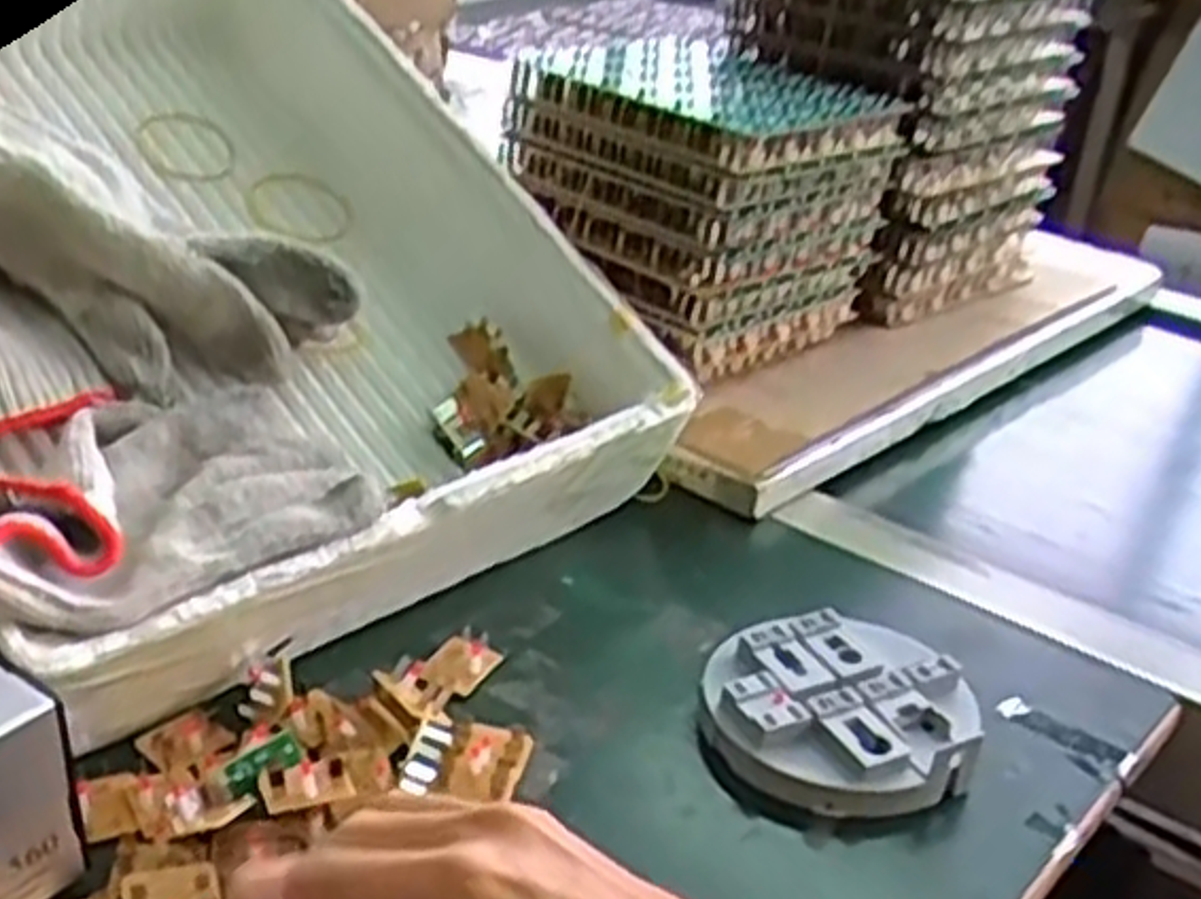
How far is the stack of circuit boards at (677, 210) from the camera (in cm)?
73.5
